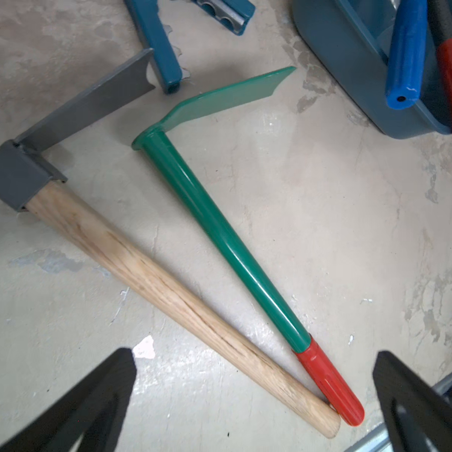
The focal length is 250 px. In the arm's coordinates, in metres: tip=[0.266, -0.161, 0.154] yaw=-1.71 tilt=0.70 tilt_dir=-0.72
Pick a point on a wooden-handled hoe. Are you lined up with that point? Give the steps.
Wooden-handled hoe: at (162, 284)
Where the gripper would land if it went straight down: (195, 302)
Gap right in the image ≈ -0.026 m
Gap up in the image ≈ 0.014 m
Image right, in the arm's axes = (cos(yaw), sin(yaw)) = (cos(-1.71), sin(-1.71)) = (-0.139, -0.990)
Image up, in the arm's axes = (-sin(yaw), cos(yaw)) = (0.990, -0.139)
Move = gap right × image right + gap up × image up = -0.026 × (-0.139, -0.990) + 0.014 × (0.990, -0.139) = (0.017, 0.024) m
Target = tip + move = (0.266, -0.161) + (0.017, 0.024) = (0.283, -0.137) m
Distance to move = √(0.017² + 0.024²) = 0.029 m
Lined up (within 0.02 m)? 0.029 ≥ 0.02, so no
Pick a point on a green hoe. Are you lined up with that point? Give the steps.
Green hoe: at (220, 243)
Where the gripper would land if it went straight down: (195, 302)
Gap right in the image ≈ 0.019 m
Gap up in the image ≈ 0.044 m
Image right, in the arm's axes = (cos(yaw), sin(yaw)) = (cos(-1.71), sin(-1.71)) = (-0.139, -0.990)
Image up, in the arm's axes = (-sin(yaw), cos(yaw)) = (0.990, -0.139)
Move = gap right × image right + gap up × image up = 0.019 × (-0.139, -0.990) + 0.044 × (0.990, -0.139) = (0.041, -0.025) m
Target = tip + move = (0.266, -0.161) + (0.041, -0.025) = (0.307, -0.186) m
Distance to move = √(0.041² + (-0.025)²) = 0.048 m
Lined up (within 0.02 m)? 0.048 ≥ 0.02, so no
